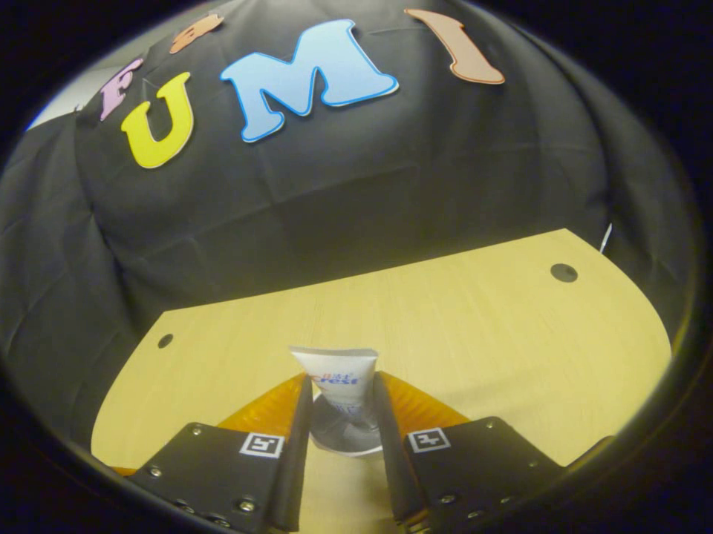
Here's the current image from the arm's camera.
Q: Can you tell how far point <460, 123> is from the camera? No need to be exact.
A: 363 mm.
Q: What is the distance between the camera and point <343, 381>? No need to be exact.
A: About 115 mm.
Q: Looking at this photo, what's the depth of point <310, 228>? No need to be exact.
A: Looks like 498 mm.
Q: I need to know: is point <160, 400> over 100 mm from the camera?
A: Yes.
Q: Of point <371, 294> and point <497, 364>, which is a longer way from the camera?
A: Point <371, 294> is deeper.
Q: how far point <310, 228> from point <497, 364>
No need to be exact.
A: ~441 mm
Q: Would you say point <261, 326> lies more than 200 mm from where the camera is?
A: Yes.
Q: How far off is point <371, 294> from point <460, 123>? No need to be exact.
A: Straight line: 426 mm.
